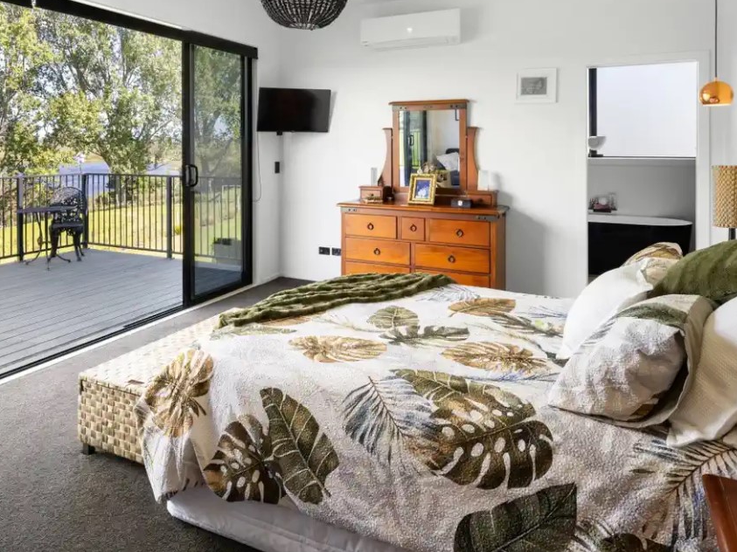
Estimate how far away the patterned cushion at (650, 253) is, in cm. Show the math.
Opposite edges: (625, 261), (683, 255)
Actual span ≈ 24.6 cm
Span in pixels = √((683 − 625)² + (261 − 255)²) = 58 px
Focal length ≈ 590 px
Depth = focal length × actual span / span in pixels = 590 × 24.6 / 58 = 250.2 cm
